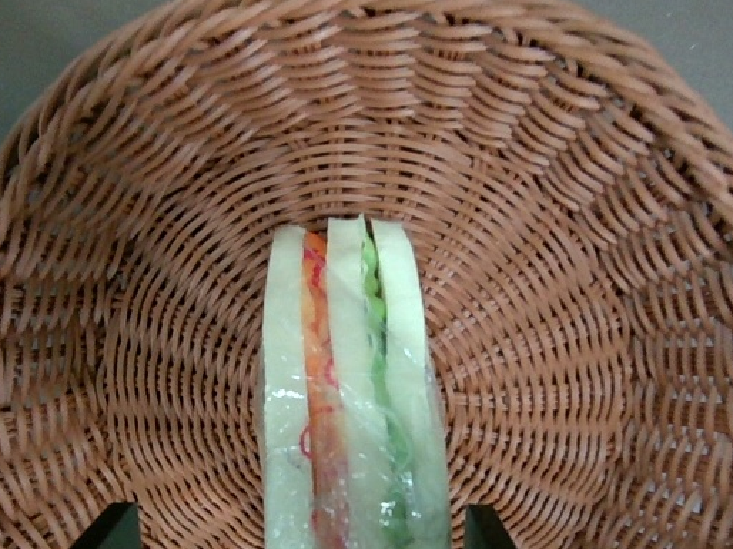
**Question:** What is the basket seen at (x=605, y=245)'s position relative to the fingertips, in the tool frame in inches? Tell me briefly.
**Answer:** The fingertips need to go 4.3 inches right, 3.1 inches up and 2.2 inches forward.

